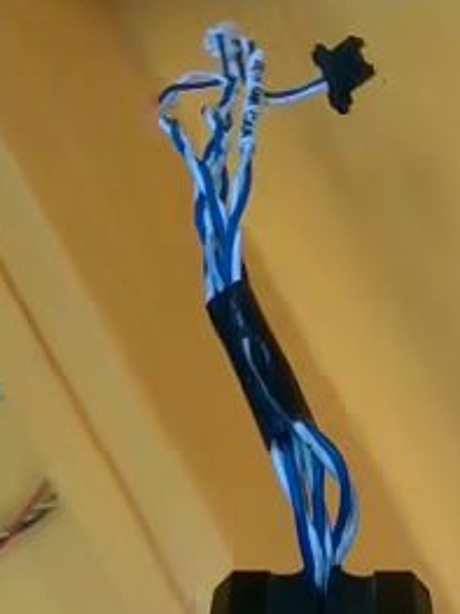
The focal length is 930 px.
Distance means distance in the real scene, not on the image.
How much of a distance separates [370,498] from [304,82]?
106 millimetres

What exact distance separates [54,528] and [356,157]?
0.487ft

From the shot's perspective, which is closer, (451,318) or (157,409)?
(157,409)

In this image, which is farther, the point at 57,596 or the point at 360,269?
the point at 57,596

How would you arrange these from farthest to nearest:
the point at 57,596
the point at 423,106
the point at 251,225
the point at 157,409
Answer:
the point at 57,596 → the point at 251,225 → the point at 423,106 → the point at 157,409

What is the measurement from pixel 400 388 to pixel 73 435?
84 mm

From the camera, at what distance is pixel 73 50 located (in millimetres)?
221

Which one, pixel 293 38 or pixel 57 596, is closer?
pixel 293 38

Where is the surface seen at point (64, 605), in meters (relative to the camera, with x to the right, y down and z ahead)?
(-0.049, 0.088, 0.302)

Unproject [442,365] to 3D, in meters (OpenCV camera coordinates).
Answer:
(0.053, 0.014, 0.231)

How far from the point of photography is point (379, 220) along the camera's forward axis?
227 millimetres

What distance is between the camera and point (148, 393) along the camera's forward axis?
194 mm

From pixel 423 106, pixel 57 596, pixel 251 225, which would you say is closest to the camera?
pixel 423 106

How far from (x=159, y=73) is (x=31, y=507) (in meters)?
0.138

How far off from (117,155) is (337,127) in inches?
2.12

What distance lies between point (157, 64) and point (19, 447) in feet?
0.408

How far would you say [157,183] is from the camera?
226mm

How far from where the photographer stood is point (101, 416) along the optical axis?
0.197 m

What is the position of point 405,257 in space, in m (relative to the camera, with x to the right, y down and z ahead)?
(0.043, -0.012, 0.227)

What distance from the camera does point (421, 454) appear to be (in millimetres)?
240

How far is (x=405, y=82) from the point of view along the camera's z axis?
215 mm

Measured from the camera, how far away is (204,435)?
0.661ft

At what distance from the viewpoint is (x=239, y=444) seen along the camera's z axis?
0.687 feet
